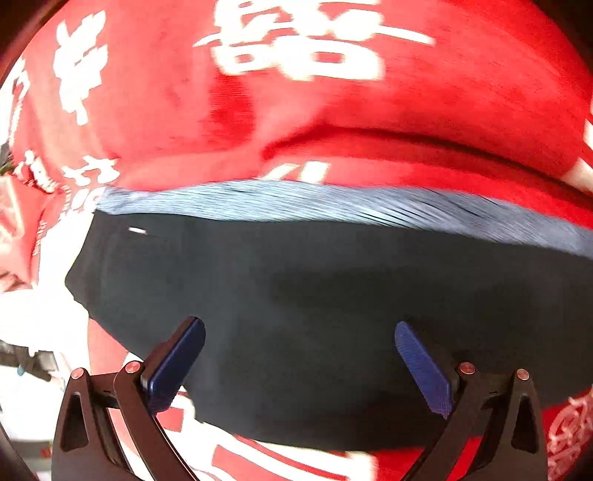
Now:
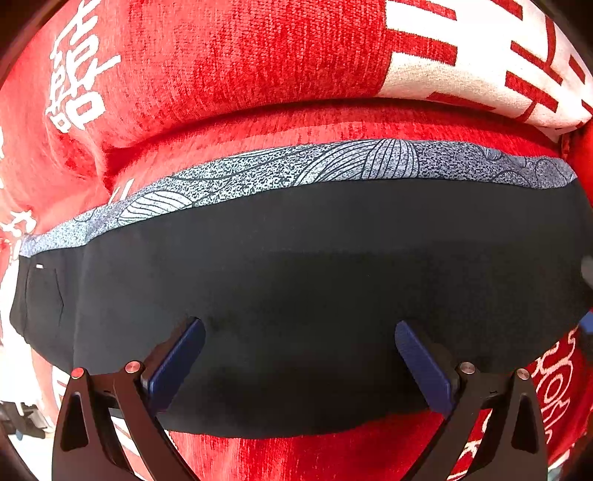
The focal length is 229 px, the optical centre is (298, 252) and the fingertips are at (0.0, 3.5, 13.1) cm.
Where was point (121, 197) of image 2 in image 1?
[304, 178]
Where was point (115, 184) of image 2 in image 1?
[277, 157]
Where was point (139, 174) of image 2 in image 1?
[334, 161]
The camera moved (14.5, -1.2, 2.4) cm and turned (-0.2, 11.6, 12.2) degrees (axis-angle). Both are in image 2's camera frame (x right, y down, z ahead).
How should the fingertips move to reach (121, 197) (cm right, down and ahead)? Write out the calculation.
Match in image 1: (304, 178)
Lens distortion: too large to triangulate
Depth by eye ≈ 18.7 cm
Right of the camera ≈ -18.9 cm
Down from the camera ≈ -5.9 cm
From the fingertips = (right, down, depth) - fingertips = (-18.9, -5.9, 18.7) - (0.0, 3.5, 13.1) = (-18.9, -9.4, 5.6) cm
Between the fingers? no
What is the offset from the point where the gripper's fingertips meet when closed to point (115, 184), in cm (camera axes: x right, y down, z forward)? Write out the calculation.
Match in image 1: (277, 157)
Lens distortion: too large to triangulate
Depth by eye ≈ 19.6 cm
Right of the camera ≈ -21.5 cm
Down from the camera ≈ -8.0 cm
From the fingertips = (right, down, depth) - fingertips = (-21.5, -8.0, 19.6) - (0.0, 3.5, 13.1) = (-21.5, -11.5, 6.5) cm
Between the fingers? no
